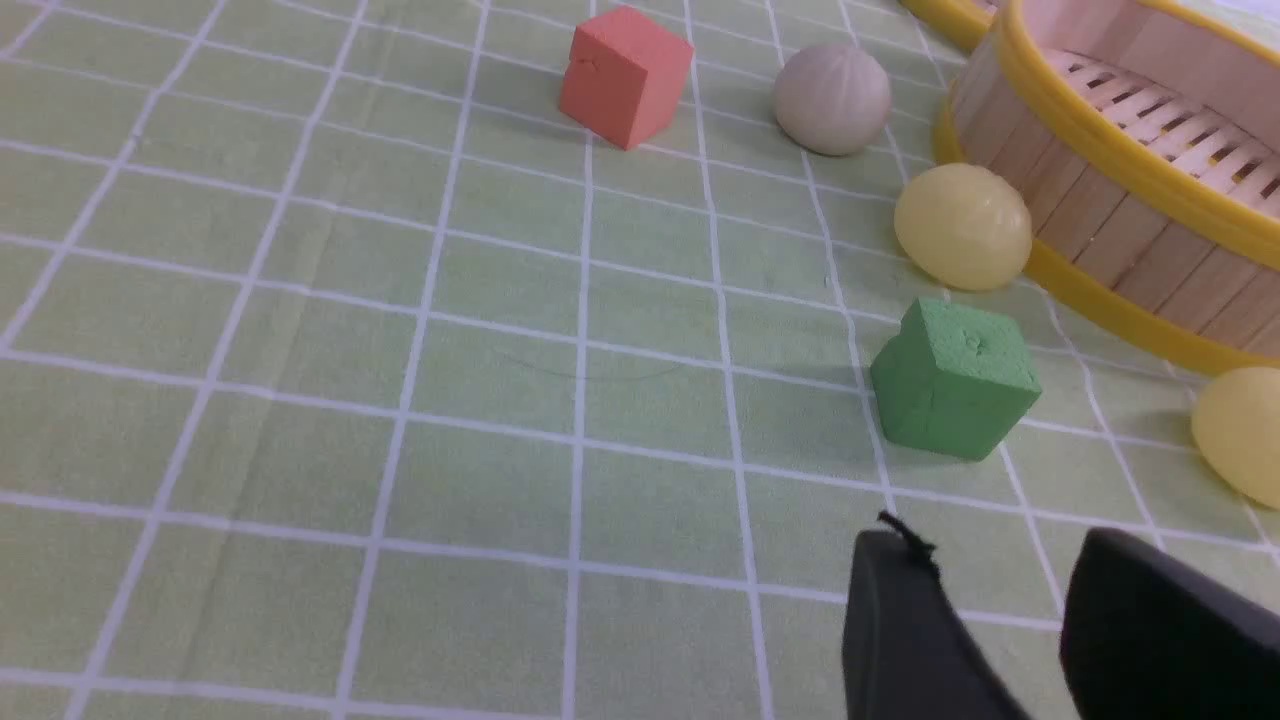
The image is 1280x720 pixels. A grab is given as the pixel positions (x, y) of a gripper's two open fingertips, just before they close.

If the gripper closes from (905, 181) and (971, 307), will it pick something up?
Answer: Yes

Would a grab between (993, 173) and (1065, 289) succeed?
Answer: No

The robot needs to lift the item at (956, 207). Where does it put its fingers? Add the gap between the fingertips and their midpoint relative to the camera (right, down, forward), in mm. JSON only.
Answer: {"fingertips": [[890, 192], [998, 297]], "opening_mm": 63, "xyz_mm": [117, -51, 357]}

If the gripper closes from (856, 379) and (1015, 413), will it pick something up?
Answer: Yes

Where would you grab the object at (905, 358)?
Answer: [[836, 373], [1035, 423]]

